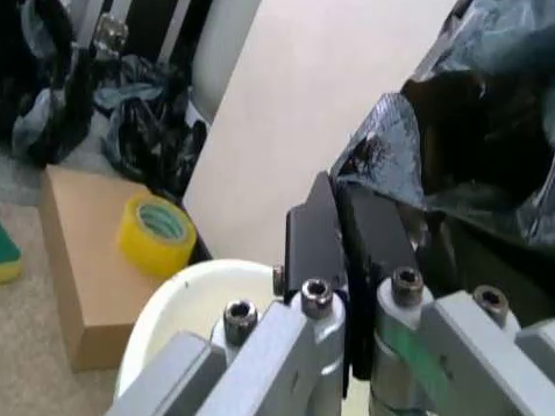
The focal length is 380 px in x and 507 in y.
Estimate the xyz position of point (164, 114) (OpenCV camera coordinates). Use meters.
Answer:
(-0.316, -0.198, 1.071)

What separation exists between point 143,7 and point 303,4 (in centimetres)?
60.7

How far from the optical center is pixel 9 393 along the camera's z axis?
1.412ft

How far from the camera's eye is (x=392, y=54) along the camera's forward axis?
52.5 cm

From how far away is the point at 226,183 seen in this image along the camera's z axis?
0.738m

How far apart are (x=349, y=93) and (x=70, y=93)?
0.531m

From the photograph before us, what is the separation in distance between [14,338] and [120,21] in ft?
2.542

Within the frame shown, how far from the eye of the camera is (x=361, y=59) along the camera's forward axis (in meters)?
0.560

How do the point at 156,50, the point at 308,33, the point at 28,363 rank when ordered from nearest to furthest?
1. the point at 28,363
2. the point at 308,33
3. the point at 156,50

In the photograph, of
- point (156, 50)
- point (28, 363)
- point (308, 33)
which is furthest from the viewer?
point (156, 50)

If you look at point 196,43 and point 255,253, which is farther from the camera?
point 196,43

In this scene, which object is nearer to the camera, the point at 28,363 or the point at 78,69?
the point at 28,363

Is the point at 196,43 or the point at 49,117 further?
the point at 196,43

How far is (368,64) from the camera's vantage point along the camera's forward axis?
550 millimetres

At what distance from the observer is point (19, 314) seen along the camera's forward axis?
498 mm

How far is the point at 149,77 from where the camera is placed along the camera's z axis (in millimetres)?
1071

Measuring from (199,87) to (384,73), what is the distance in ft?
2.382

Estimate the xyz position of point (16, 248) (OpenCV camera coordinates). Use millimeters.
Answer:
(-356, 41, 534)

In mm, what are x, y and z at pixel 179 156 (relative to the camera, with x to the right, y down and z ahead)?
(-249, -100, 979)

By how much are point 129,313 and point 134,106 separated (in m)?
0.558

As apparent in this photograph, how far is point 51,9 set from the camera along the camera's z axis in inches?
29.03

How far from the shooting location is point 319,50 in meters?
0.616

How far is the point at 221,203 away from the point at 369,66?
0.343m
